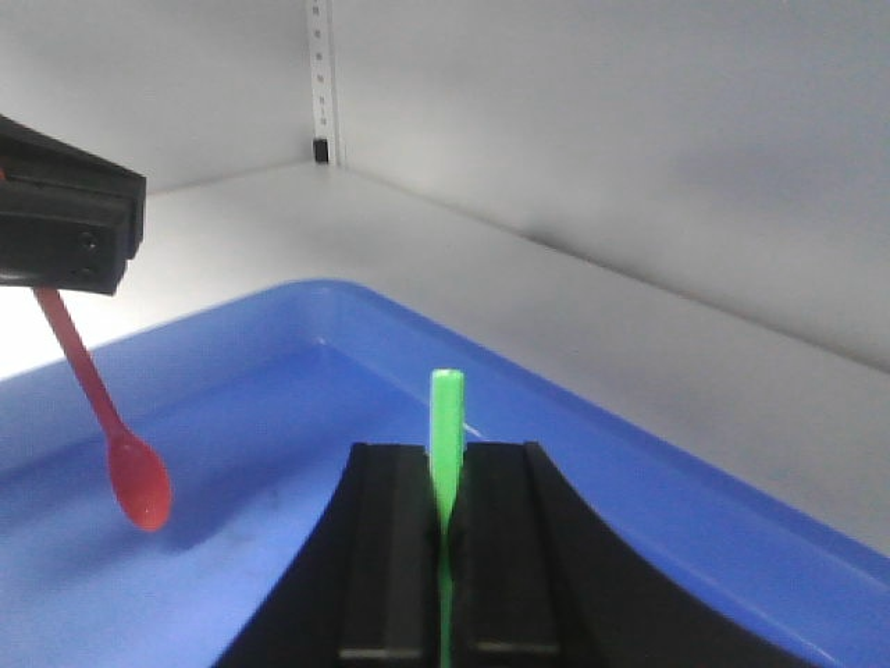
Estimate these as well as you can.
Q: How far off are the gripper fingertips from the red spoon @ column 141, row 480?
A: 0.16 meters.
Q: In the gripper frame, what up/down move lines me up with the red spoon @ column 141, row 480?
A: Down 0.07 meters.
